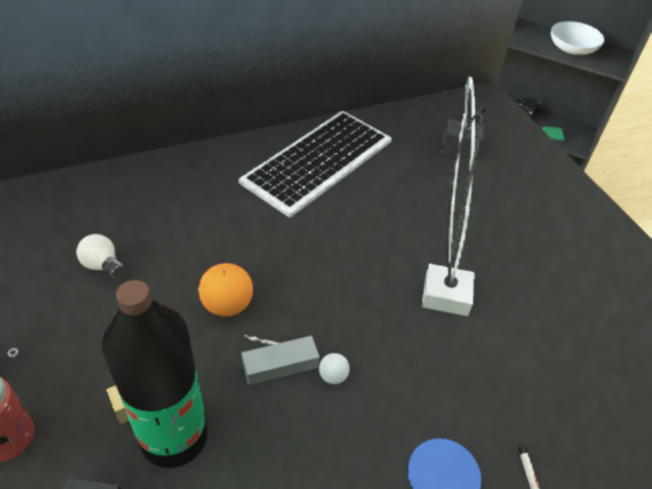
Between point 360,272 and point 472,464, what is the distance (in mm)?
350

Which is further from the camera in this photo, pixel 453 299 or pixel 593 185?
pixel 593 185

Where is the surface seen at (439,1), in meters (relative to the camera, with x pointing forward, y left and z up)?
(1.211, -0.224, 0.479)

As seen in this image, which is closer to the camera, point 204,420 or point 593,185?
point 204,420

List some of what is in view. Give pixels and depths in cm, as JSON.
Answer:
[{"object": "keyboard", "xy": [314, 163], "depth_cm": 117.3}, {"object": "ball", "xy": [334, 368], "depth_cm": 85.1}, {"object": "block", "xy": [280, 360], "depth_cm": 86.8}, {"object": "bottle", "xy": [156, 377], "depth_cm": 62.3}]

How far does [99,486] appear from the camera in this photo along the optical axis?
714 mm

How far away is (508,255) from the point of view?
3.498 feet

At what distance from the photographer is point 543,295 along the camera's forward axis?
3.313 ft

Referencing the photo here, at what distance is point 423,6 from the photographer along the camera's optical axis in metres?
1.20

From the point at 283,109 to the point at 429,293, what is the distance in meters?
0.52

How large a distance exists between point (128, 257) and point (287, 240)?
0.27 m

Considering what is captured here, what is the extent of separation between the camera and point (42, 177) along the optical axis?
112.9 cm

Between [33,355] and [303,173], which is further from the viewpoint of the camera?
[303,173]

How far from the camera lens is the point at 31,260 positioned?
99.9 cm

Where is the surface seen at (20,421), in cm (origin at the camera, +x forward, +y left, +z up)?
(76.0, 37.7, -21.9)

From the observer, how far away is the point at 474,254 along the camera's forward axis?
106.3cm

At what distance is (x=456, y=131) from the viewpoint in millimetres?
1209

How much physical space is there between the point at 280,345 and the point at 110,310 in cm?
27.6
